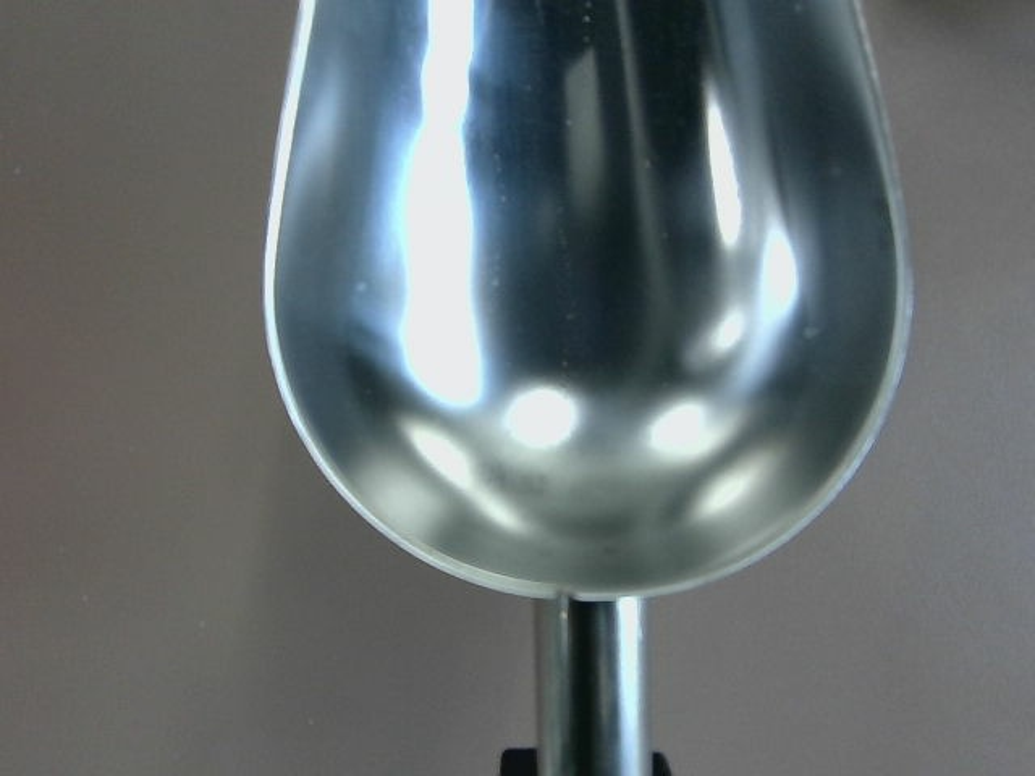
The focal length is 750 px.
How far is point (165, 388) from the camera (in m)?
0.281
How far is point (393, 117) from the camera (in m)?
0.130
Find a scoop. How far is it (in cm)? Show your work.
Pixel: (587, 274)
Endpoints: (280, 388), (893, 388)
Size in pixels = 893 - 280 = 613 px
Physical size ≈ 10.7 cm
Distance from the camera = focal length * physical size / size in pixels = 750 * 10.7 / 613 = 13.1 cm
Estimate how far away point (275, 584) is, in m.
0.278
